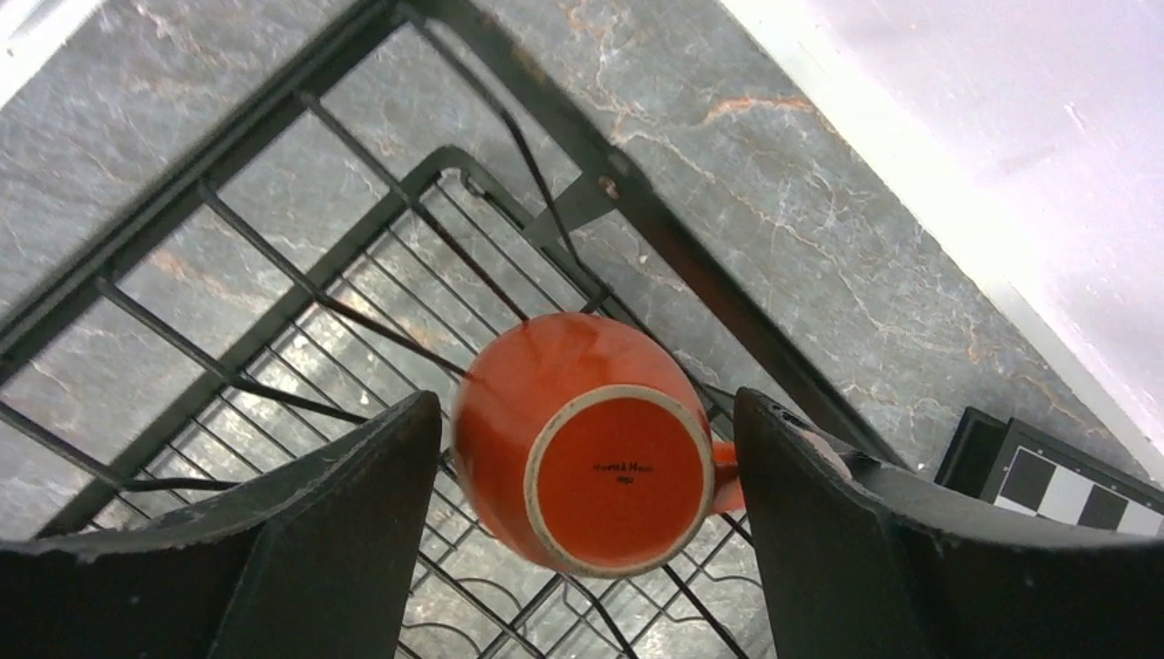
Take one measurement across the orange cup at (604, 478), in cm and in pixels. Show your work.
Real size ≈ 6.3 cm
Endpoints: (505, 334), (662, 562)
Size in the image = sqrt((662 - 505)^2 + (562 - 334)^2) = 277 px
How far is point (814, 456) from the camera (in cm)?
9.9
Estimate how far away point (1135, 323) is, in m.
0.389
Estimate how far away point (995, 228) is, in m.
0.402
